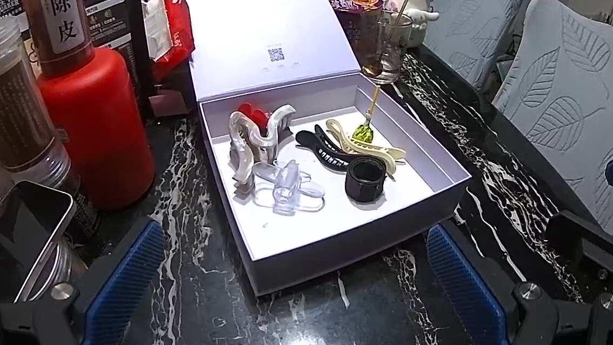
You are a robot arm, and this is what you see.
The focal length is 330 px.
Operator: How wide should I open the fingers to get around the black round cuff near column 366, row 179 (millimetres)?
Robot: Around 40 mm across.
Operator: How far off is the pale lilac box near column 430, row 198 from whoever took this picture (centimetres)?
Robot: About 26.9 cm.
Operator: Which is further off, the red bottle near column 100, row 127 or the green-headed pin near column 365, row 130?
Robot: Farther: the green-headed pin
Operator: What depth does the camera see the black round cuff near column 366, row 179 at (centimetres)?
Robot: It's 35.6 cm away.
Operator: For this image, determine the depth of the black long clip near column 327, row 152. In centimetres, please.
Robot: I'd estimate 37.2 cm.
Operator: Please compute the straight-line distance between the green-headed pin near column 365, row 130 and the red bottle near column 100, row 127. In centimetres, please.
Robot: Somewhere around 29.0 cm.
